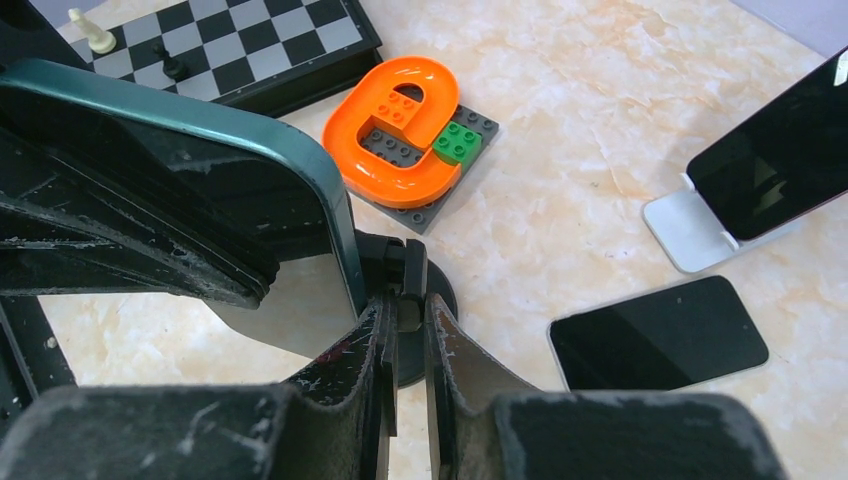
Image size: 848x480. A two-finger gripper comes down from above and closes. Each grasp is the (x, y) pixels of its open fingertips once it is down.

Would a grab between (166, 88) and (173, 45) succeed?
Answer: Yes

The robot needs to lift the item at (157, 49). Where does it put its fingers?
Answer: [[154, 81], [185, 52]]

